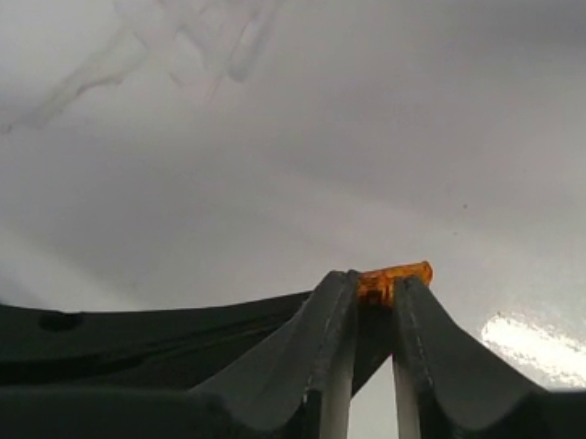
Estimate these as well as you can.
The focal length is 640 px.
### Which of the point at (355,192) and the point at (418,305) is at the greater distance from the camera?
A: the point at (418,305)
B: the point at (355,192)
B

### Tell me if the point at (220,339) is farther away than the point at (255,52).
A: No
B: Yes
A

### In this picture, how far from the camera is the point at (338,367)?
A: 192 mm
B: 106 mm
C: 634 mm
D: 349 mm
B

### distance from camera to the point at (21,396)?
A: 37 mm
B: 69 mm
A

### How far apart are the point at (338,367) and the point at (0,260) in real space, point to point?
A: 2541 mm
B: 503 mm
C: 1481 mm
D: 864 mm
B

